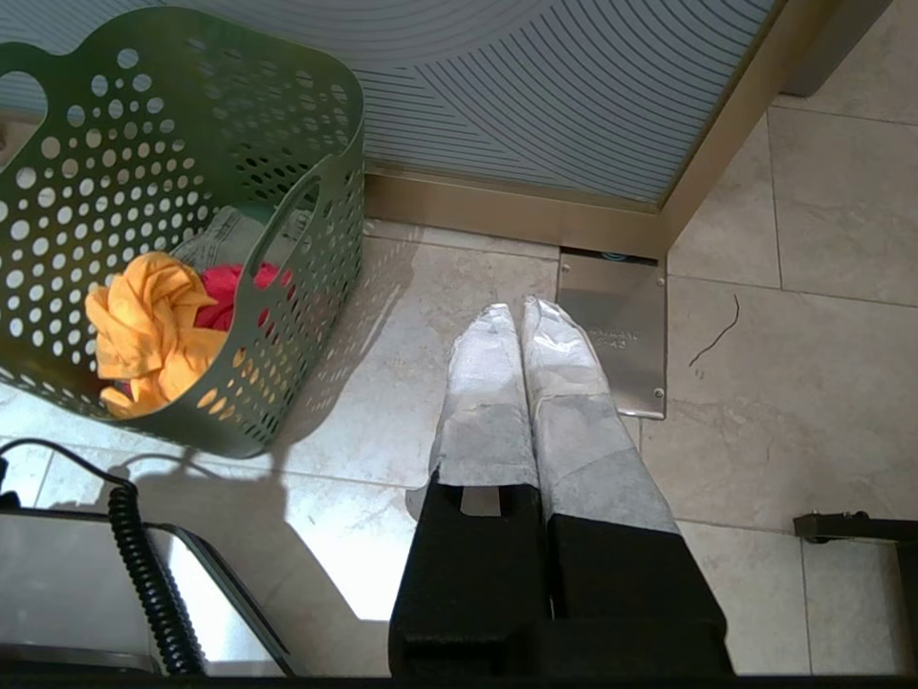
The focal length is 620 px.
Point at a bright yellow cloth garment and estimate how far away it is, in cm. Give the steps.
Pixel: (156, 352)
Opposite edges: (97, 369), (206, 293)
Span in pixels = sqrt((206 - 97)**2 + (369 - 293)**2) = 133 px
Real span ~ 14.1 cm
Depth = focal length * real span / span in pixels = 620 * 14.1 / 133 = 65.7 cm
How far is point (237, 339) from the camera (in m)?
0.506
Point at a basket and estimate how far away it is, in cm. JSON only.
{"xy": [203, 118], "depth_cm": 73.0}
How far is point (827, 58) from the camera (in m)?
0.990
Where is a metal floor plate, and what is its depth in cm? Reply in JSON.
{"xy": [611, 290], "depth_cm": 87.8}
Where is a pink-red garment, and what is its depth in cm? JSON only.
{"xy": [220, 278], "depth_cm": 72.5}
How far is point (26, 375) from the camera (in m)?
0.590
